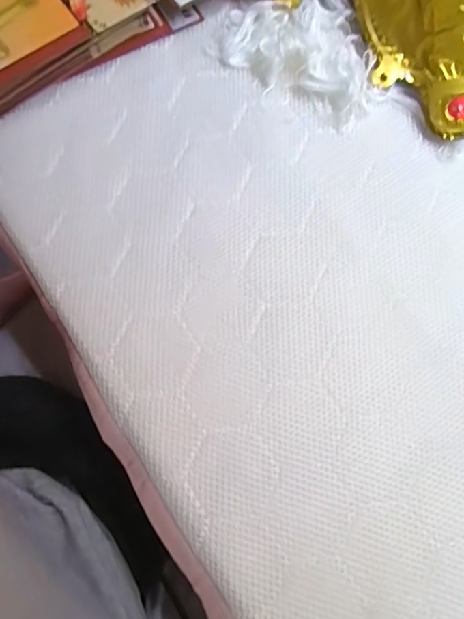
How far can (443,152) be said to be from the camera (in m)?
0.318

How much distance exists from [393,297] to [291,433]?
0.353ft

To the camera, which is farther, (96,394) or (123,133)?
(123,133)

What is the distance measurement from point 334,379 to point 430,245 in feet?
0.367

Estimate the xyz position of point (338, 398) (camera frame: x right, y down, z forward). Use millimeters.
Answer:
(65, 54, 276)

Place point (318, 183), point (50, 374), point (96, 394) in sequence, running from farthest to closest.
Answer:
point (50, 374) → point (318, 183) → point (96, 394)

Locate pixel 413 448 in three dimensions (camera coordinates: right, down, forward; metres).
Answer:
(0.108, 0.082, 0.268)

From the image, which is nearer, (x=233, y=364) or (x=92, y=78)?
(x=233, y=364)

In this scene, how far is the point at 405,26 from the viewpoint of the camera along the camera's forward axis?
323 mm

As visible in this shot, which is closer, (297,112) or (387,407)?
(387,407)

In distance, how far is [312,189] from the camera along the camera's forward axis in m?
0.310

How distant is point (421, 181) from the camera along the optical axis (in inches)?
12.28

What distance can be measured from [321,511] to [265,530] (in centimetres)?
3.3

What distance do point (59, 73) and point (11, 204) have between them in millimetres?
97

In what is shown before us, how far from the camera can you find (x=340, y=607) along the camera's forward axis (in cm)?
24.6

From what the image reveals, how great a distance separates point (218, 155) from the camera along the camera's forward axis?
12.43 inches

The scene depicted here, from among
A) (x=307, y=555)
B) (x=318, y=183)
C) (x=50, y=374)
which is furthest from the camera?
(x=50, y=374)

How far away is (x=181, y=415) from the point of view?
0.271 m

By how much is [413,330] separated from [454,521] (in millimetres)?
113

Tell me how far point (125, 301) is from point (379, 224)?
0.173 metres

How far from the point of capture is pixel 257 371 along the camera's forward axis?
280 millimetres

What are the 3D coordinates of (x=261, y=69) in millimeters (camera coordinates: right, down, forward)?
(21, -170, 330)

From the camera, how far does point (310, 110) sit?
32.6cm
